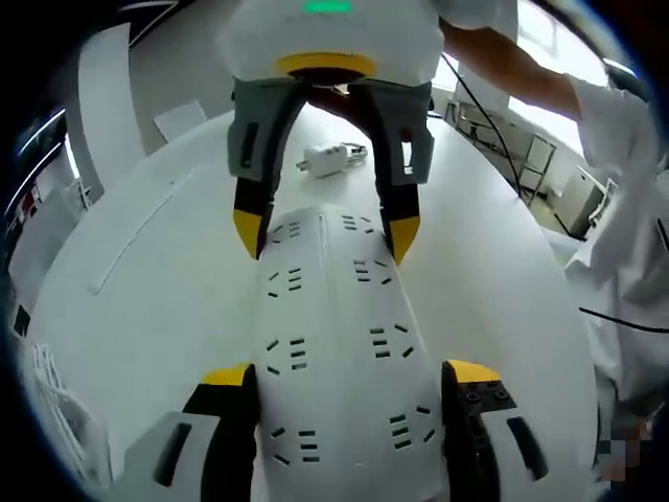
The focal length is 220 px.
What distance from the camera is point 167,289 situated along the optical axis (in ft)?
0.510

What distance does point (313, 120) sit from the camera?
512mm

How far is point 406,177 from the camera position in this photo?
0.113 metres

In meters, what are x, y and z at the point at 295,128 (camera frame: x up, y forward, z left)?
(0.335, 0.462, 0.122)

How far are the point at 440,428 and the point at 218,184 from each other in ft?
1.193

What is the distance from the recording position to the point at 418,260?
0.581ft

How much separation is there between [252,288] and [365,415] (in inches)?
4.84

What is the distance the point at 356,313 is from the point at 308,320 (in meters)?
0.025

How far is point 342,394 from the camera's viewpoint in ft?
0.280

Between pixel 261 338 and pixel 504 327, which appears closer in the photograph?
pixel 261 338

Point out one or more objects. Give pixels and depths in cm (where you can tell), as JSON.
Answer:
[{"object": "white desk", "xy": [137, 272]}, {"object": "charger", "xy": [329, 158], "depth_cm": 25.4}]

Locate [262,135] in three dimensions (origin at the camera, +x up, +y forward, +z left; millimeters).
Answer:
(65, 93, 42)

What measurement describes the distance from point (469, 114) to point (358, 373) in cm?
236.3

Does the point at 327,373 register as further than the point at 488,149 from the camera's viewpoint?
No

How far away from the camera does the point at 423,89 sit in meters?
0.074

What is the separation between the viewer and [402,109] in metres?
0.084

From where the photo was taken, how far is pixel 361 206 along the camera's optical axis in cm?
22.6

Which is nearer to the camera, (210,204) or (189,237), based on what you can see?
(189,237)
